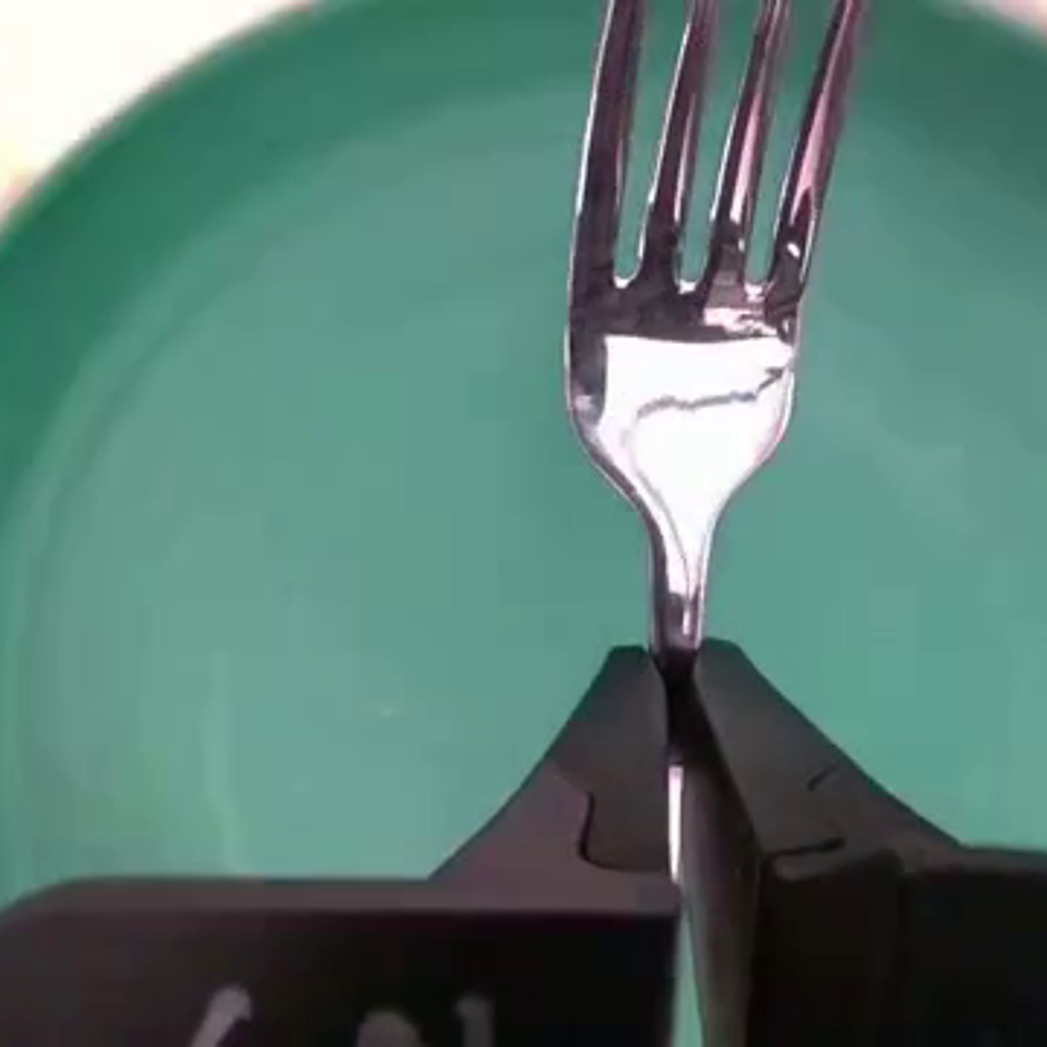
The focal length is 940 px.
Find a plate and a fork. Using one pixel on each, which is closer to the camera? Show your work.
Plate: pixel (242, 591), depth ≈ 17.8 cm
Fork: pixel (682, 344), depth ≈ 10.7 cm
Compare the depths: 10.7 < 17.8
Answer: fork
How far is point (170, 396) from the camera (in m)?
0.172
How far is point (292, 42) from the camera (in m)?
0.149
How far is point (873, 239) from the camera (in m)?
0.152
